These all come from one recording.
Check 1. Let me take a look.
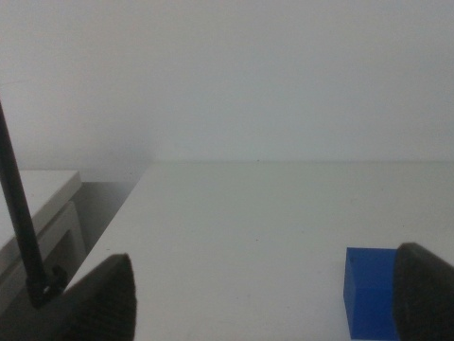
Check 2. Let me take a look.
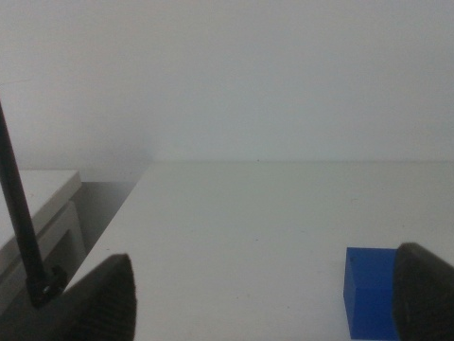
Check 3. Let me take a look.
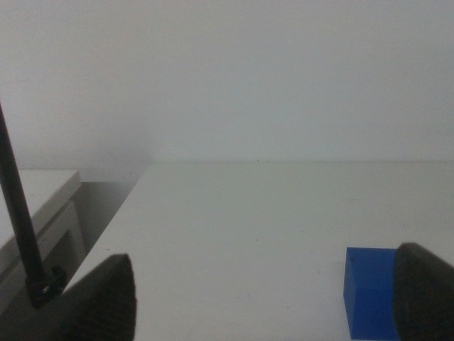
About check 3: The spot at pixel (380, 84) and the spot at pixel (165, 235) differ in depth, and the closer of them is the spot at pixel (165, 235).
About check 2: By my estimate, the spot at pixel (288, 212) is 52 cm from the camera.
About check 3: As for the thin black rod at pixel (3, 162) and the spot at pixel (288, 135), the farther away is the spot at pixel (288, 135).
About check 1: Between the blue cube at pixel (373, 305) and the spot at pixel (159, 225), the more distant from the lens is the spot at pixel (159, 225).
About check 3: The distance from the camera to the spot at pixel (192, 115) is 65 cm.
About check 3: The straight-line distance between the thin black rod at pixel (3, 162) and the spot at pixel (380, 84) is 47 cm.
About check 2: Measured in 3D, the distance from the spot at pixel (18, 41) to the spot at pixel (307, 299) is 54 cm.
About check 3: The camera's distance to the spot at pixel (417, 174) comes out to 60 cm.
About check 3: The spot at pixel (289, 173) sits 63 cm from the camera.
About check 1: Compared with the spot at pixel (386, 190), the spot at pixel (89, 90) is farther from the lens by 9 cm.
